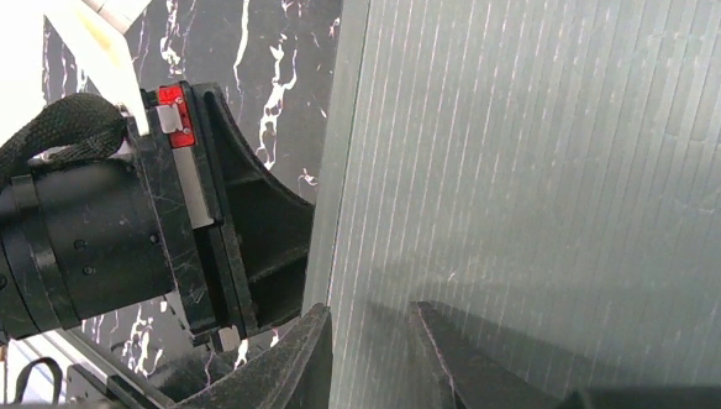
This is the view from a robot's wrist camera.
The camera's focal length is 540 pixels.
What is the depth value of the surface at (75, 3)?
Looks like 172 mm.
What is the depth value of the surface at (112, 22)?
Looks like 176 mm.
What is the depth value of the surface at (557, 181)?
Looks like 124 mm.
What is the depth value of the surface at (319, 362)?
Looks like 113 mm.
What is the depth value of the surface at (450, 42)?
Looks like 143 mm.
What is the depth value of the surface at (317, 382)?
Looks like 109 mm.
